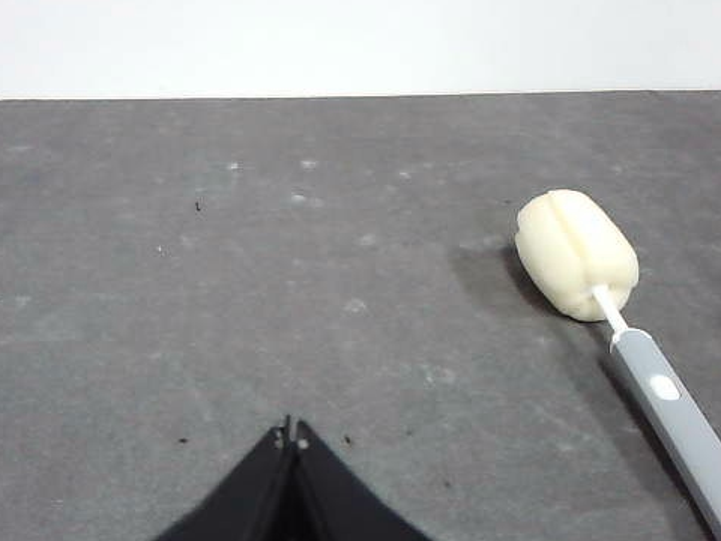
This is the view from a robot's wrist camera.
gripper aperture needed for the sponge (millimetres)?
50
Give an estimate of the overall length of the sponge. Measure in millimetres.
81
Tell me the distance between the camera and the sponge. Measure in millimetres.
364
